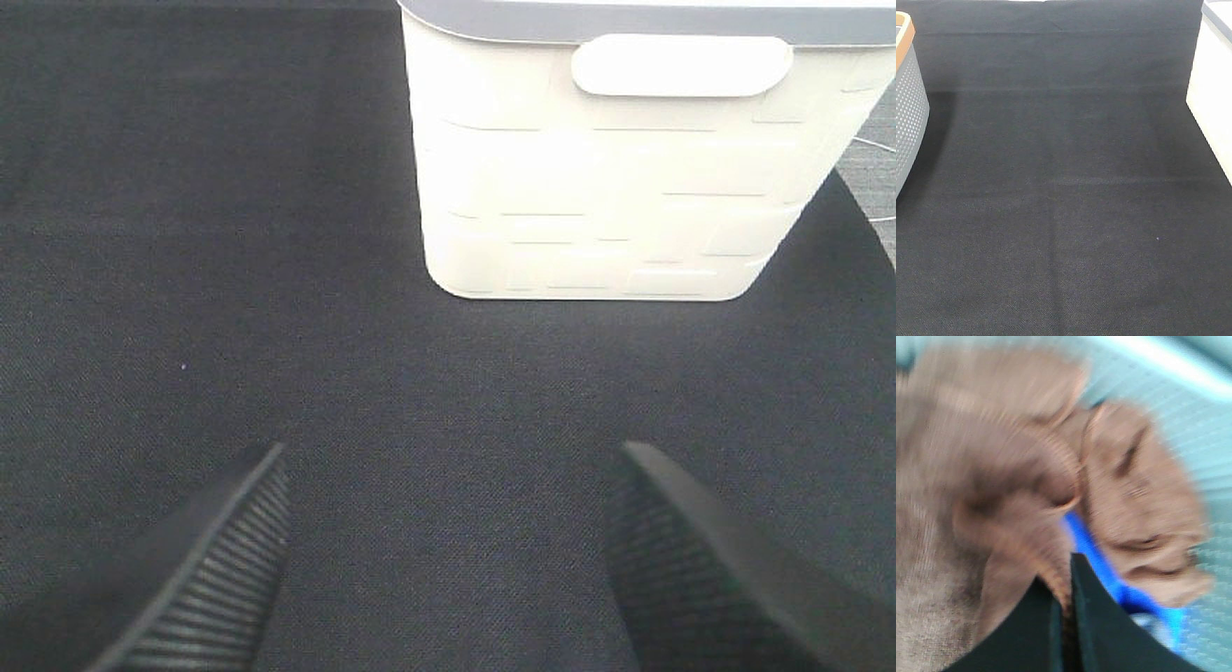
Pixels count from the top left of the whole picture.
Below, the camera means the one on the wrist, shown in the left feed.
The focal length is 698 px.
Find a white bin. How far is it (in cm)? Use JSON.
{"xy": [628, 182], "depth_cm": 36.4}
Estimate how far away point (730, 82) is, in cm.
30.5
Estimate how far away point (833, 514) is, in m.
0.365
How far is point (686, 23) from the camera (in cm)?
29.2
